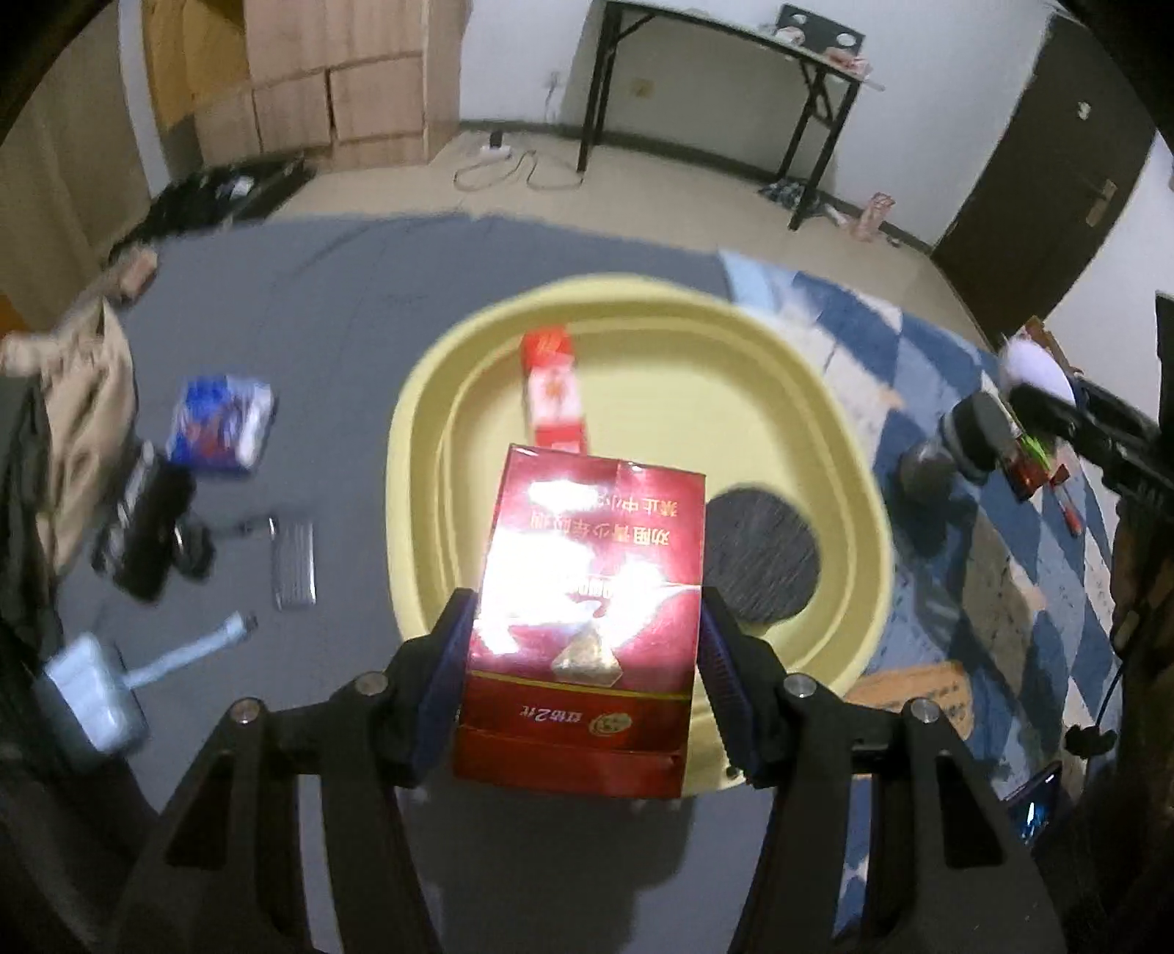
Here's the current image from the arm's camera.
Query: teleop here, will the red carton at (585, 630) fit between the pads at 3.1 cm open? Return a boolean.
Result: False
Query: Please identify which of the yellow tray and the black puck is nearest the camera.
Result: black puck
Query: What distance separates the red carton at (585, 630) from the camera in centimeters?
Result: 10.0
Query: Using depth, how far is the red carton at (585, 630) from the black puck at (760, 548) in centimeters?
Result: 10.1
